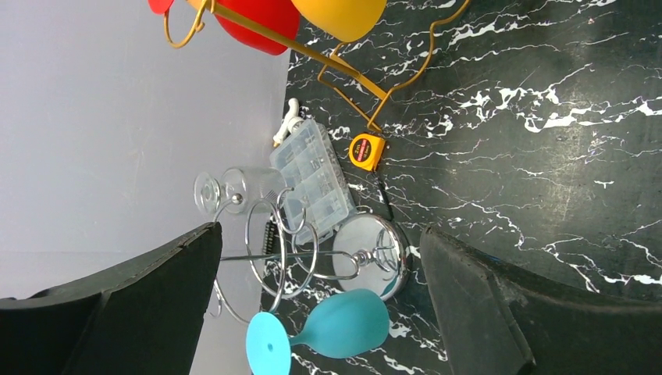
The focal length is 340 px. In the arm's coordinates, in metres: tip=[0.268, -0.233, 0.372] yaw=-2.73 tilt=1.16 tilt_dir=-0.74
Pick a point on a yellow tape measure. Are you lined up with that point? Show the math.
Yellow tape measure: pixel (366, 148)
Where the gripper would land if it went straight down: (521, 231)
Error right in the image ≈ -0.219 m
Error up in the image ≈ 0.137 m
Image right, in the arm's axes = (cos(yaw), sin(yaw)) = (cos(-2.73), sin(-2.73)) = (-0.916, -0.400)
Image up, in the arm's axes = (-sin(yaw), cos(yaw)) = (0.400, -0.916)
Move = error right × image right + error up × image up = -0.219 × (-0.916, -0.400) + 0.137 × (0.400, -0.916) = (0.255, -0.038) m
Target = tip + move = (0.268, -0.233) + (0.255, -0.038) = (0.523, -0.271) m
Distance to move = √(0.255² + (-0.038)²) = 0.258 m
Lined up (within 0.02 m)? 0.258 ≥ 0.02, so no
